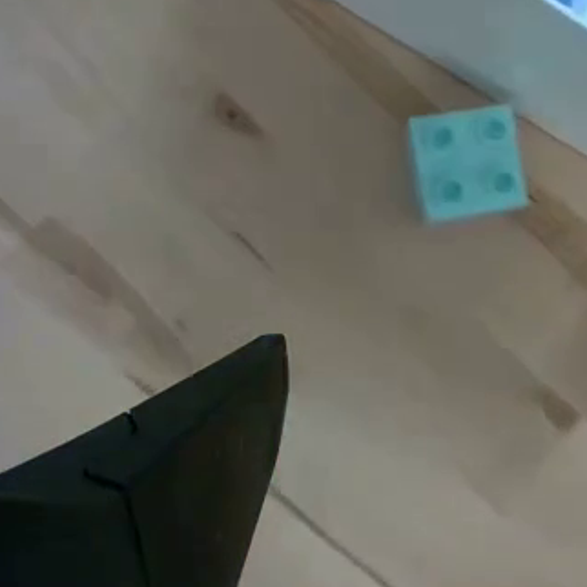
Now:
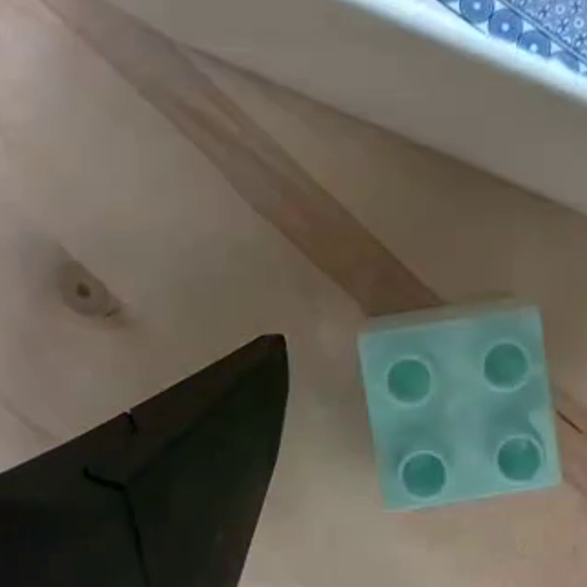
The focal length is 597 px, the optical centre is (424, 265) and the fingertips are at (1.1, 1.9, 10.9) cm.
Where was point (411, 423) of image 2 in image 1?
[442, 167]
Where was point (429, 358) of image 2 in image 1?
[451, 129]
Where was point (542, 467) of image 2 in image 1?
[515, 187]
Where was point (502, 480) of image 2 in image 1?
[494, 192]
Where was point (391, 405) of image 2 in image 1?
[431, 152]
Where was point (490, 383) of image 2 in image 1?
[486, 139]
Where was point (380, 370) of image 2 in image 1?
[423, 136]
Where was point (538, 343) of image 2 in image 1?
[511, 121]
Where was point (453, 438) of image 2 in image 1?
[466, 174]
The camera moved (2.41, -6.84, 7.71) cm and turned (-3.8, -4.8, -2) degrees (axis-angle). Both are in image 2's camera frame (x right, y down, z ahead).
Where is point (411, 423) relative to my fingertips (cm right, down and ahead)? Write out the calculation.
In image 1: (442, 167)
Lens distortion: small
With the camera's turn undone = (442, 167) rotated by (3.8, 4.8, 2) degrees = (497, 127)
Shift in y = 127 - 423 = -296 px
Pixels from centre = 127 - 265 = -138 px
Depth = (focal length × move down - pixels from centre × move ahead) / shift = (597 × (-6.84) - (-138) × 7.71) / (-296) = (-4083.48 - (-1063.98)) / (-296) = -3019.5 / (-296) = 10.2 cm
Right of the camera = (x - centre x) × depth / focal length = (411 - 424) × 10.2 / 597 = -0.2 cm
Down from the camera = (y - centre y) × depth / focal length = (423 - 265) × 10.2 / 597 = 2.7 cm
From the fingertips = (right, down, depth) - fingertips = (-0.2, 2.7, 10.2) - (1.1, 1.9, 10.9) = (-1.3, 0.8, -0.7) cm
Would closing now pinch that exact spot? yes
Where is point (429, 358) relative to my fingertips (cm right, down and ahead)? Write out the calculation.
In image 1: (451, 129)
Lens distortion: small
With the camera's turn undone = (451, 129) rotated by (3.8, 4.8, 2) degrees = (508, 87)
Shift in y = 87 - 358 = -271 px
Pixels from centre = 87 - 265 = -178 px
Depth = (focal length × move down - pixels from centre × move ahead) / shift = (597 × (-6.84) - (-178) × 7.71) / (-271) = (-4083.48 - (-1372.38)) / (-271) = -2711.1 / (-271) = 10.0 cm
Right of the camera = (x - centre x) × depth / focal length = (429 - 424) × 10.0 / 597 = 0.1 cm
Down from the camera = (y - centre y) × depth / focal length = (358 - 265) × 10.0 / 597 = 1.6 cm
From the fingertips = (right, down, depth) - fingertips = (0.1, 1.6, 10.0) - (1.1, 1.9, 10.9) = (-1.0, -0.3, -0.9) cm
Would closing now pinch that exact spot? yes
